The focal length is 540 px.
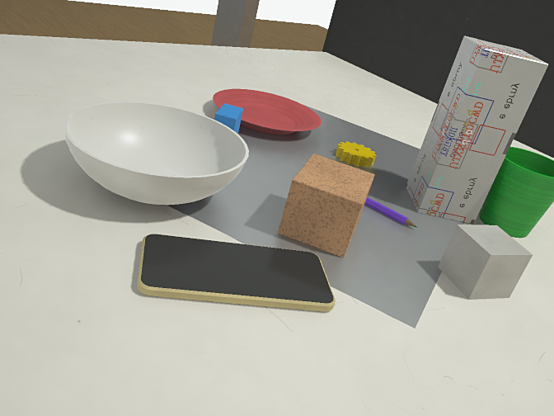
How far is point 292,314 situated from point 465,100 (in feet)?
0.993

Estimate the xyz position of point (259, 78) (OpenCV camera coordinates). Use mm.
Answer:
(-32, -230, 963)

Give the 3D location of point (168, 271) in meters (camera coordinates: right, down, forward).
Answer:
(-0.081, 0.048, 0.402)

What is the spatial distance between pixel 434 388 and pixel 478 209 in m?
0.297

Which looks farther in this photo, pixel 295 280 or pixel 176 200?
pixel 176 200

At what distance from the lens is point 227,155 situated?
55.6 cm

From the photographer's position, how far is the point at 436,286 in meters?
0.490

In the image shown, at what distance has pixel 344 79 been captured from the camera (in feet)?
3.629

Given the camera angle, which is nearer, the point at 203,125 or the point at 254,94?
the point at 203,125

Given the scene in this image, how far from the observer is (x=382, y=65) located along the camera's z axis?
3.916 feet

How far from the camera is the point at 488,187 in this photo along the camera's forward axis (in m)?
0.603

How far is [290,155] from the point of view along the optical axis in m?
0.680

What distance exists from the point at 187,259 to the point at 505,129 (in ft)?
1.198

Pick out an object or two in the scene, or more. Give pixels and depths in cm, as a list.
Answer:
- box (325, 204): 47.8 cm
- cube (484, 262): 46.7 cm
- phone (232, 273): 41.9 cm
- plate (269, 111): 79.9 cm

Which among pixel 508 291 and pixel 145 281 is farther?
pixel 508 291

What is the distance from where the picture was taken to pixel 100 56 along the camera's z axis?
86.1 cm

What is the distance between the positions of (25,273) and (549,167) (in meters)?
0.563

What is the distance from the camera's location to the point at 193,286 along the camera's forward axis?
393mm
